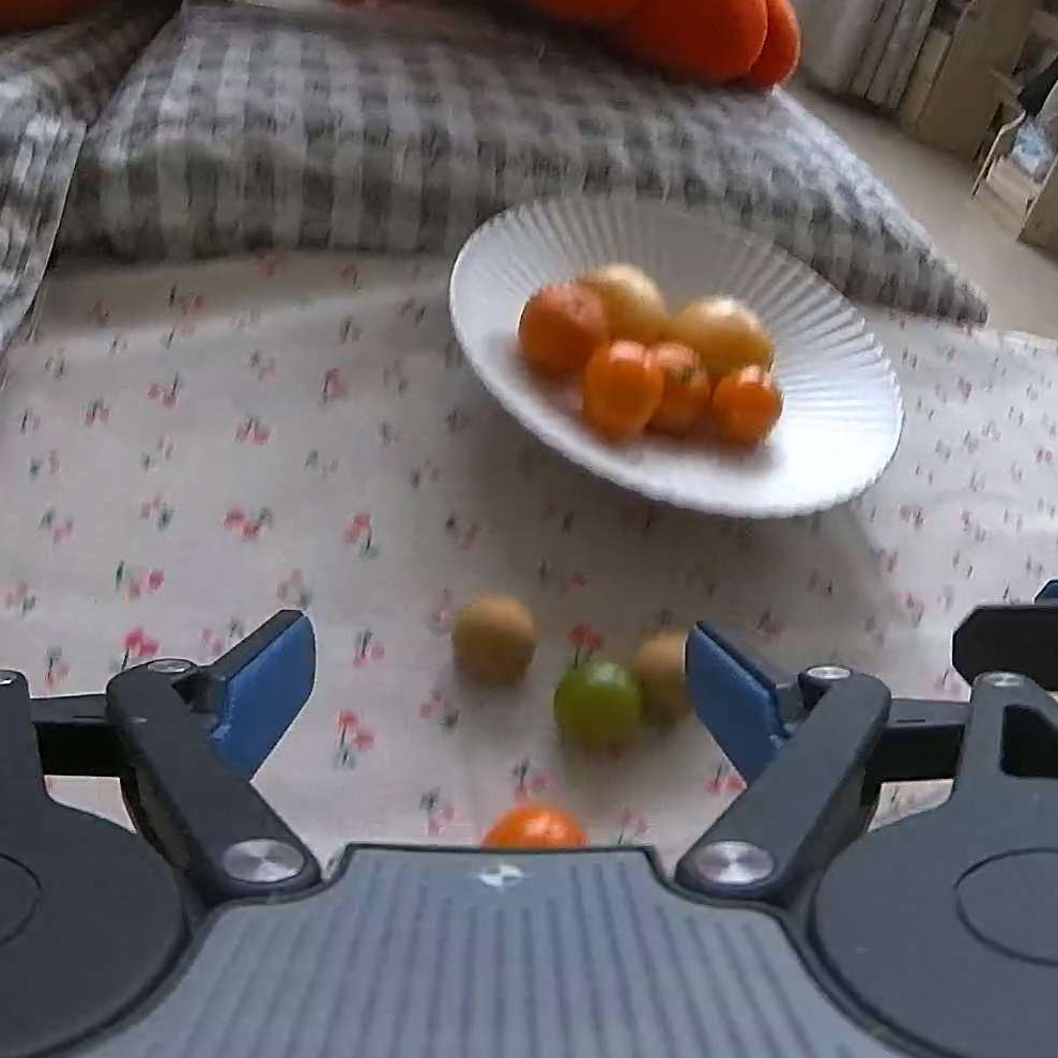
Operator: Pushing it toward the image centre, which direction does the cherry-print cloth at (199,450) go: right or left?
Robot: right
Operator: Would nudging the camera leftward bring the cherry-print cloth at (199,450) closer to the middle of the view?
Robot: yes
